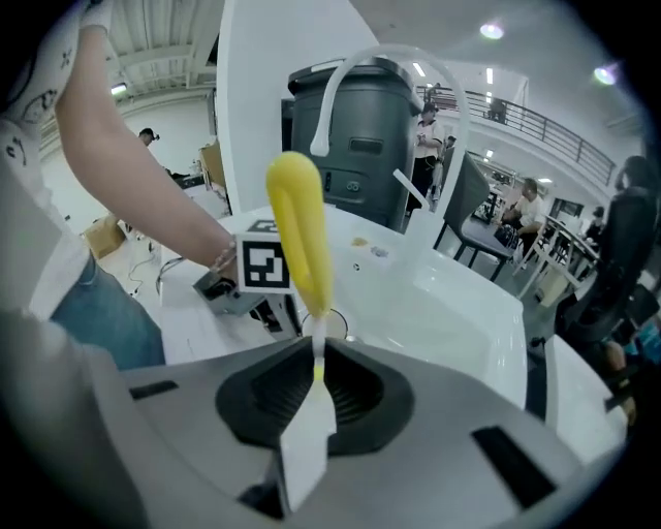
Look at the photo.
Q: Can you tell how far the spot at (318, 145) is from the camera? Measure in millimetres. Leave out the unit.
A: 203
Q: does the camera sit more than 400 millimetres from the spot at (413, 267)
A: nope
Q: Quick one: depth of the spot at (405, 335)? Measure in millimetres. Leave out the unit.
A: 290
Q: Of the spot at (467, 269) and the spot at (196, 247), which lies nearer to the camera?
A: spot at (196, 247)
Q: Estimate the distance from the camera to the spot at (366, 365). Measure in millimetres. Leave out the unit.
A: 67
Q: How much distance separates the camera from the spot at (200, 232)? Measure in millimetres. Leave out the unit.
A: 168
